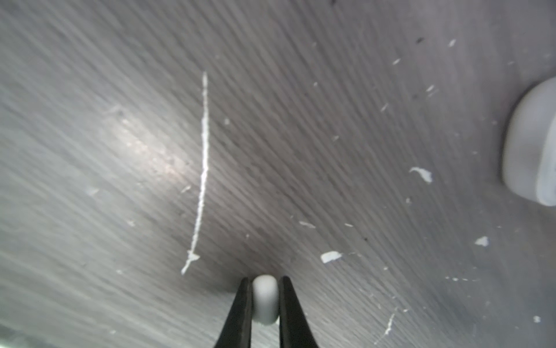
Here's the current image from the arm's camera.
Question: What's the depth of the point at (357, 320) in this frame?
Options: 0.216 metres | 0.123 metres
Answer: 0.123 metres

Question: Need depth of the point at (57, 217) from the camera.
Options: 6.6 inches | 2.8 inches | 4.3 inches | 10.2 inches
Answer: 2.8 inches

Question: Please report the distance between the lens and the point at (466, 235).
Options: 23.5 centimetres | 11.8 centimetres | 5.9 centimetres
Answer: 11.8 centimetres

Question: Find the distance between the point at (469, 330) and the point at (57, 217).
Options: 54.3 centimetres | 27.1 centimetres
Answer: 27.1 centimetres

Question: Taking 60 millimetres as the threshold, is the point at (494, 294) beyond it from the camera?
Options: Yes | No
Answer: Yes

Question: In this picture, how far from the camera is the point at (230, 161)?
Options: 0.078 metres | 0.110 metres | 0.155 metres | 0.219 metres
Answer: 0.078 metres

